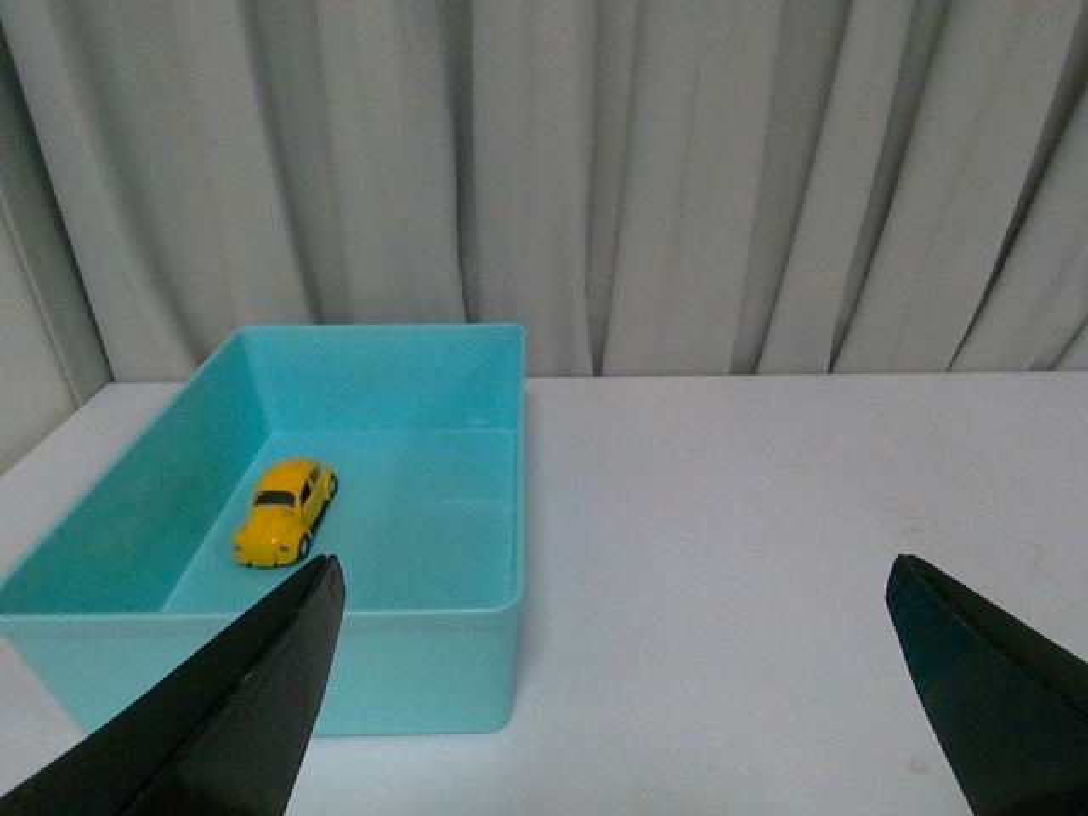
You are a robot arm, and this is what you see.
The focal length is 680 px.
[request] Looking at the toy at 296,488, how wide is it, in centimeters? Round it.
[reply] About 5 cm.
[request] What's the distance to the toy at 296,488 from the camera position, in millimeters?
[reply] Maybe 456 mm.
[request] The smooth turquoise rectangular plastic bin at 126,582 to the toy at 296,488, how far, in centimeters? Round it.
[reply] I get 11 cm.
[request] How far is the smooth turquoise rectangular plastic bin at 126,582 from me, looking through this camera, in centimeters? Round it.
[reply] Approximately 40 cm.
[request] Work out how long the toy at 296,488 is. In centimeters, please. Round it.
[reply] It measures roughly 8 cm.
